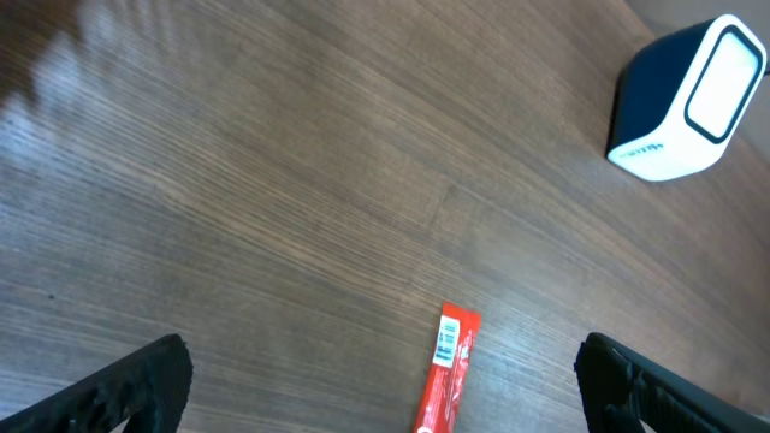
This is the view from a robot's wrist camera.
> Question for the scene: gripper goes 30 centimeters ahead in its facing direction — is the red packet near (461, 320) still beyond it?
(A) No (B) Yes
(A)
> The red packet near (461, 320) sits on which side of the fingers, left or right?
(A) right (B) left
(A)
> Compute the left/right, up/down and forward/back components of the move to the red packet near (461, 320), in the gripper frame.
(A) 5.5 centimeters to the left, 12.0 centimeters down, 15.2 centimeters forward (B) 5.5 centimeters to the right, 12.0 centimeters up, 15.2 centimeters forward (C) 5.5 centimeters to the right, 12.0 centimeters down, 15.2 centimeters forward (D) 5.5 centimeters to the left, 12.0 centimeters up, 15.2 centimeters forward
(C)
